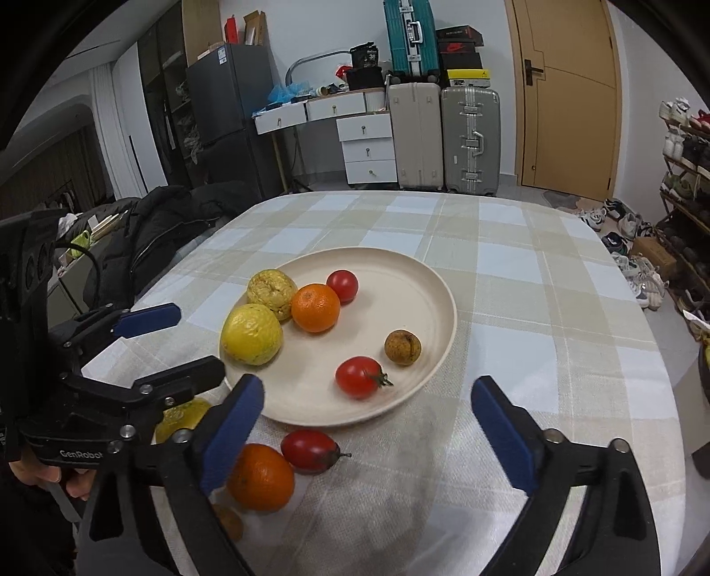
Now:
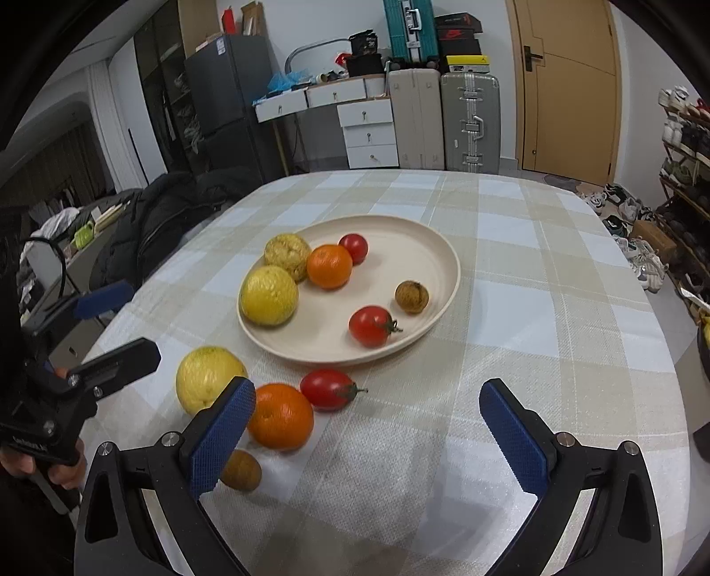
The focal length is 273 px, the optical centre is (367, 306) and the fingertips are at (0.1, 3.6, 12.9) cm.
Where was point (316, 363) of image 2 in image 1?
[297, 425]
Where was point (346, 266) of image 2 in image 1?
[333, 310]
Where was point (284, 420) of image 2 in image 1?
[264, 482]
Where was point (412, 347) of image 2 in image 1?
[402, 406]
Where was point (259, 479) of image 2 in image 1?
[241, 534]
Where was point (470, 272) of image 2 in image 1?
[467, 315]
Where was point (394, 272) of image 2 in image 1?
[386, 315]
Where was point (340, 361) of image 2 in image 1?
[321, 425]
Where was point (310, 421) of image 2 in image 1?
[291, 482]
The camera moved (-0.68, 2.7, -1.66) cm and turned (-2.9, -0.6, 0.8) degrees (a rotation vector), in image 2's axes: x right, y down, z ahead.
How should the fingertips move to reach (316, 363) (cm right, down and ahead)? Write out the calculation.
In image 1: (297, 425)
Lens distortion: too large to triangulate
Depth by eye ≈ 16.7 cm
Right of the camera = (x - centre x) · depth / focal length = (316 - 367) · 16.7 / 273 = -3.1 cm
Down from the camera = (y - centre y) · depth / focal length = (363 - 306) · 16.7 / 273 = 3.5 cm
Offset = (right, down, depth) - fingertips = (-3.1, 3.5, 16.7) - (0.1, 3.6, 12.9) = (-3.2, -0.1, 3.8) cm
Between the fingers? no
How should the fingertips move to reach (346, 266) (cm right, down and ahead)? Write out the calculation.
In image 1: (333, 310)
Lens distortion: small
With the camera's turn undone = (333, 310) rotated by (2.9, 0.6, -0.8) degrees = (336, 297)
Shift in y = 297 - 266 = 31 px
Pixels from centre = 297 - 306 = -9 px
Depth = (focal length · move down - pixels from centre · move ahead) / shift = (273 · 2.7 - (-9) · (-1.66)) / 31 = (737.1 - 14.94) / 31 = 722.16 / 31 = 23.3 cm
Right of the camera = (x - centre x) · depth / focal length = (346 - 367) · 23.3 / 273 = -1.8 cm
Down from the camera = (y - centre y) · depth / focal length = (266 - 306) · 23.3 / 273 = -3.4 cm
Offset = (right, down, depth) - fingertips = (-1.8, -3.4, 23.3) - (0.1, 3.6, 12.9) = (-1.9, -7.0, 10.4) cm
Between the fingers? no
